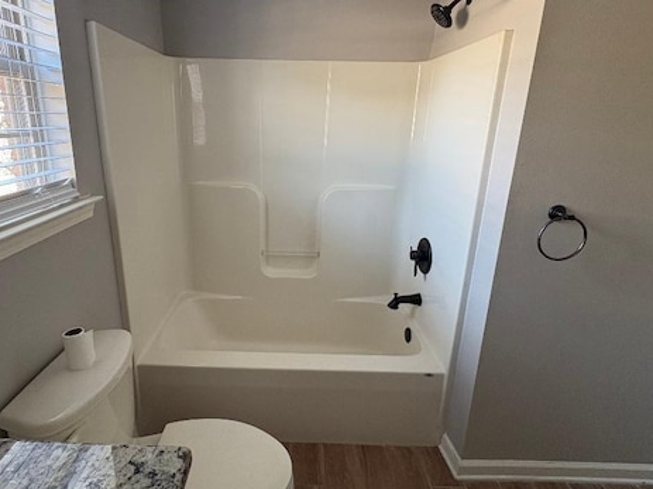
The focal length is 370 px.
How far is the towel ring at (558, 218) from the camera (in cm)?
119.9
